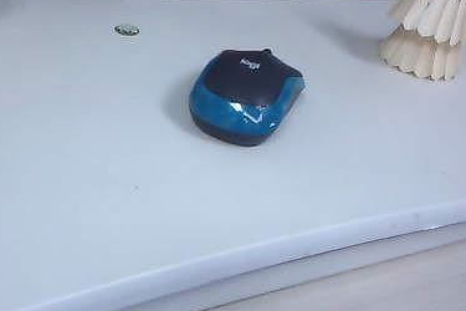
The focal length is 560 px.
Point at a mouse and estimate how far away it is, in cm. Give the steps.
Location: (245, 90)
Edges: (203, 68), (281, 120)
Apparent size = √((281 − 203)² + (120 − 68)²) = 94 px
Real size ≈ 5.4 cm
Distance from the camera = focal length × real size / apparent size = 560 × 5.4 / 94 = 32.2 cm
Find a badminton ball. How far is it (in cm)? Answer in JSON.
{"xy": [435, 14], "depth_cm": 41.8}
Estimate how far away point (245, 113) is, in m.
0.306
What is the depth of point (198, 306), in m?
0.281
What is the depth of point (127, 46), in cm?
40.0
